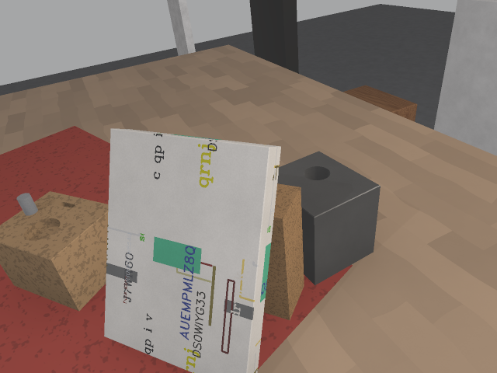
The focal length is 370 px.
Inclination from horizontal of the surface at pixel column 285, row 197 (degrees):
0
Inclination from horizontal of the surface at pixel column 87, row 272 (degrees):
90
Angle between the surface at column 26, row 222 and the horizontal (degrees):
1
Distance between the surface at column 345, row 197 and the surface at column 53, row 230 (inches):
8.6
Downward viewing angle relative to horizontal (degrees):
33
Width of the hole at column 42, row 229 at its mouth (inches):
1.0
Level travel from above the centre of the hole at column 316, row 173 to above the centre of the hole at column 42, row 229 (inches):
8.2
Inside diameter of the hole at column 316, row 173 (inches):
0.8
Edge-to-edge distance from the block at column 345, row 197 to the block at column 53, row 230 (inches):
4.5
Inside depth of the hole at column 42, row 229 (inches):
0.3
